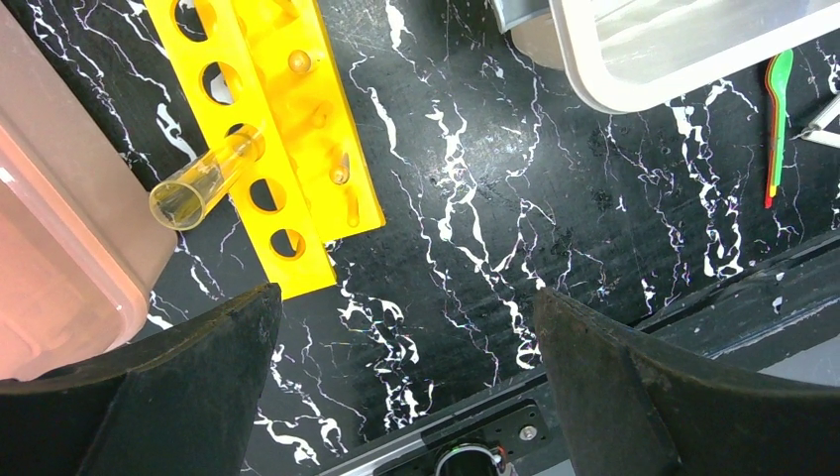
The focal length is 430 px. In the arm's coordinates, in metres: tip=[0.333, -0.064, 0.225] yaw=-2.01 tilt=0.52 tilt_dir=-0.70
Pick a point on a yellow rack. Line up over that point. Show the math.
Yellow rack: at (298, 130)
Spot straight below the gripper: (370, 169)
Gap right in the picture ≈ -0.052 m
Gap up in the picture ≈ 0.032 m
Picture right, in the arm's axes = (cos(yaw), sin(yaw)) = (cos(-2.01), sin(-2.01)) = (-0.425, -0.905)
Picture up, in the arm's axes = (-sin(yaw), cos(yaw)) = (0.905, -0.425)
Move = gap right × picture right + gap up × picture up = -0.052 × (-0.425, -0.905) + 0.032 × (0.905, -0.425) = (0.051, 0.033) m
Goal = tip + move = (0.333, -0.064) + (0.051, 0.033) = (0.384, -0.031) m
Distance to move = √(0.051² + 0.033²) = 0.061 m
Already lined up (within 0.02 m)? 0.061 ≥ 0.02, so no
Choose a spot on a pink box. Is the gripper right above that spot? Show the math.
Pink box: at (60, 228)
Spot straight below the gripper: (370, 169)
Gap right in the picture ≈ -0.161 m
Gap up in the picture ≈ -0.001 m
Picture right, in the arm's axes = (cos(yaw), sin(yaw)) = (cos(-2.01), sin(-2.01)) = (-0.425, -0.905)
Picture up, in the arm's axes = (-sin(yaw), cos(yaw)) = (0.905, -0.425)
Move = gap right × picture right + gap up × picture up = -0.161 × (-0.425, -0.905) + (-0.001) × (0.905, -0.425) = (0.068, 0.146) m
Goal = tip + move = (0.333, -0.064) + (0.068, 0.146) = (0.401, 0.082) m
Distance to move = √(0.068² + 0.146²) = 0.161 m
Lined up (within 0.02 m)? 0.161 ≥ 0.02, so no
